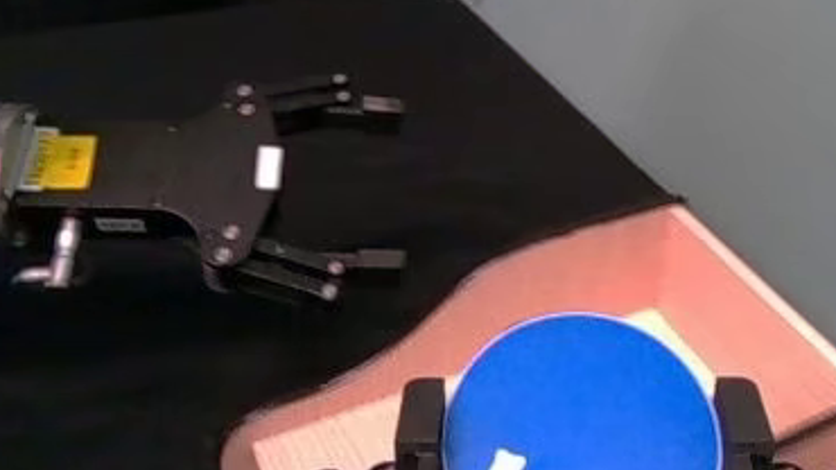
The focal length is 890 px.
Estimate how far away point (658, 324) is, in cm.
37.7
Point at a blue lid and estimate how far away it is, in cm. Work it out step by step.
Location: (581, 437)
Endpoints: (446, 449), (719, 449)
Size in the image = 719 − 446 = 273 px
Actual size ≈ 4.6 cm
Distance = focal length × actual size ÷ size in the image = 890 × 4.6 ÷ 273 = 15.0 cm
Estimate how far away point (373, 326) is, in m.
0.477
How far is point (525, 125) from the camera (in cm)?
66.1
